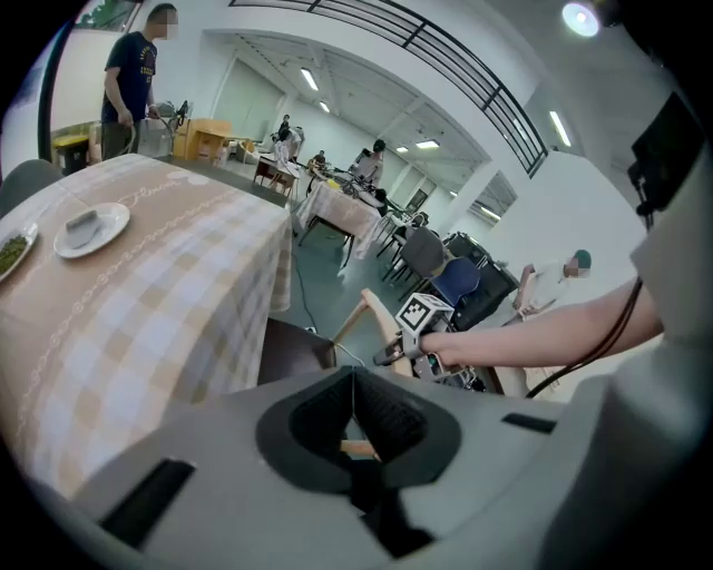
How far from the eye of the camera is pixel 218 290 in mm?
189

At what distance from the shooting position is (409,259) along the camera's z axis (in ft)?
5.409

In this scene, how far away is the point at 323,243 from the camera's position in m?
1.936

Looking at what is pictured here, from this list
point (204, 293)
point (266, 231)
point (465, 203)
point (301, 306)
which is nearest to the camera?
point (204, 293)

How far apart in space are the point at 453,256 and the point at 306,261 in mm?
2068

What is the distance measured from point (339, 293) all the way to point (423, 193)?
193.93 inches

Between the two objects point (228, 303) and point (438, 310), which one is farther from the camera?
point (438, 310)

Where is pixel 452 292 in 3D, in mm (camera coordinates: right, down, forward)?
(1176, 80, 1784)

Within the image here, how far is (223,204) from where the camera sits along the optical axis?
310 mm

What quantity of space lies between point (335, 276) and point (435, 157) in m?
4.799

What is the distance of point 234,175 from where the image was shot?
2.410 meters

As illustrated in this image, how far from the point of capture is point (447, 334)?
0.916ft

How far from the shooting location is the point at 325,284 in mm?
1466

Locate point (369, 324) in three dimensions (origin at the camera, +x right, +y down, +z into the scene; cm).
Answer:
(14.9, 33.3, 139.8)

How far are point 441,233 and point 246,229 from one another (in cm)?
313.8

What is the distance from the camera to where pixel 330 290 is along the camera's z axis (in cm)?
144.3

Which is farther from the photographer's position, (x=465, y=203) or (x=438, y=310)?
(x=465, y=203)

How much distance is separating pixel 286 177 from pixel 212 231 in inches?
109.66

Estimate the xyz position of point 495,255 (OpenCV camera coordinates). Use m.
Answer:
(2.463, -0.515, 2.354)

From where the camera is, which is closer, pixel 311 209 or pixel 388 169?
pixel 311 209

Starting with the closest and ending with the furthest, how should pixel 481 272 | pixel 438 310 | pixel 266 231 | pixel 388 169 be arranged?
pixel 438 310 < pixel 266 231 < pixel 481 272 < pixel 388 169

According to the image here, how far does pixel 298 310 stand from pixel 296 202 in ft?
7.000

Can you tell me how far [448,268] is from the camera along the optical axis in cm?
184.5
